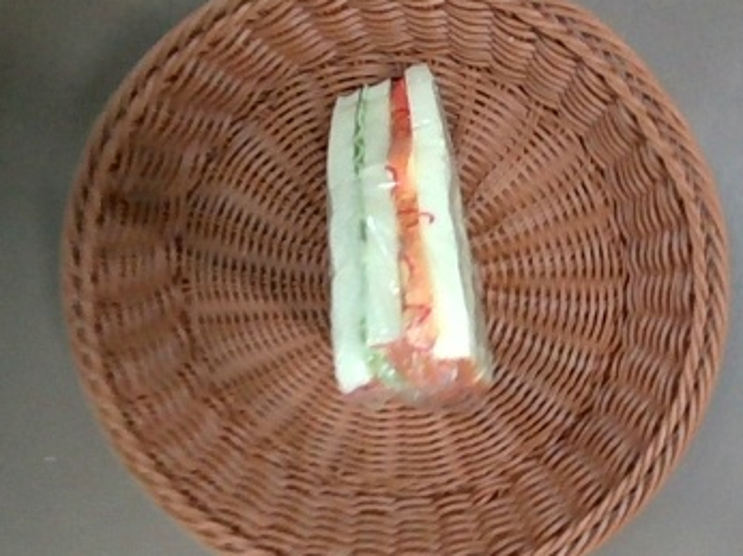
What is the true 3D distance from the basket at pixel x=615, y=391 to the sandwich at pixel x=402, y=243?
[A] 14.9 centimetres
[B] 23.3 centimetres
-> [A] 14.9 centimetres
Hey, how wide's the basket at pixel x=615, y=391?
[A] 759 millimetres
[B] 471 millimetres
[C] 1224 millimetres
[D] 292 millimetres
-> [D] 292 millimetres
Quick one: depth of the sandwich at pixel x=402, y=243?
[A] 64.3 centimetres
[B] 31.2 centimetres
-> [B] 31.2 centimetres
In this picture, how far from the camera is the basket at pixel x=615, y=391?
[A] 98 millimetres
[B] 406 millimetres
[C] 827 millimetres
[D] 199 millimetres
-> [B] 406 millimetres
